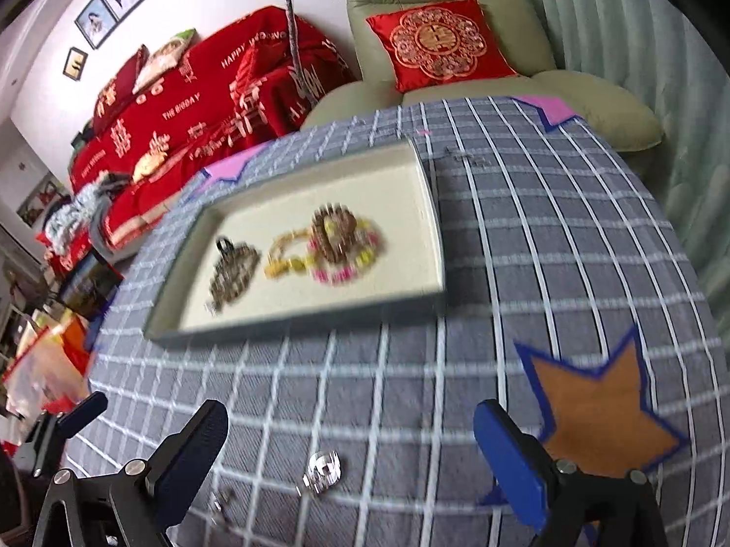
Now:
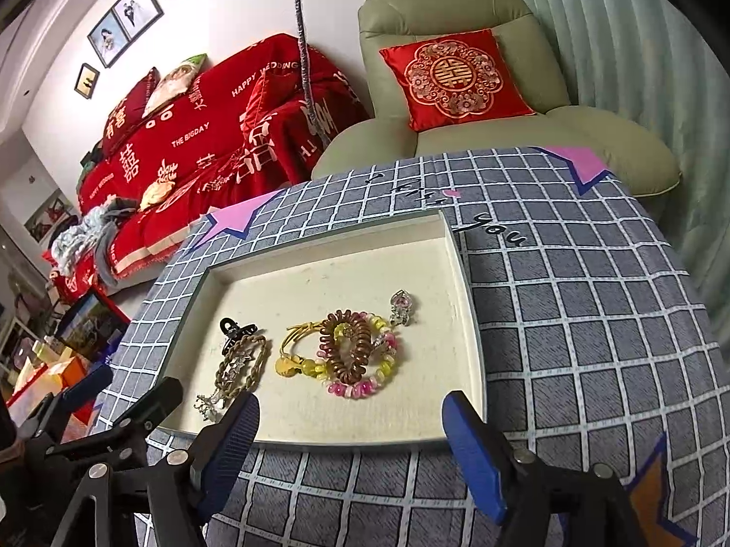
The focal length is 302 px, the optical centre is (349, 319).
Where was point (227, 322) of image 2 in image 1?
[222, 241]
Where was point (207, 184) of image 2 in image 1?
[200, 150]
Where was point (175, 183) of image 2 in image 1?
[167, 154]
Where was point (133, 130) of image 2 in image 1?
[123, 106]
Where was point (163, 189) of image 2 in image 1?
[156, 160]
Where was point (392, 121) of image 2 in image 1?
[378, 83]
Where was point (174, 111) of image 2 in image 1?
[164, 85]
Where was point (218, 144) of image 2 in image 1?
[209, 113]
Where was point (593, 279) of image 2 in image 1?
[554, 195]
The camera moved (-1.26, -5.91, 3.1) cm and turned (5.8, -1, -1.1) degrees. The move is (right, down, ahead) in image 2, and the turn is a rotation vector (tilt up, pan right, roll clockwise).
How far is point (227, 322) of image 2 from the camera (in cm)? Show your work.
Same point in image 1: (222, 241)
Lens distortion: too large to triangulate
Estimated depth: about 28.8 cm
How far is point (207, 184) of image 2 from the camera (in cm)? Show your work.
Same point in image 1: (200, 150)
Lens distortion: too large to triangulate
Estimated depth: about 99.8 cm
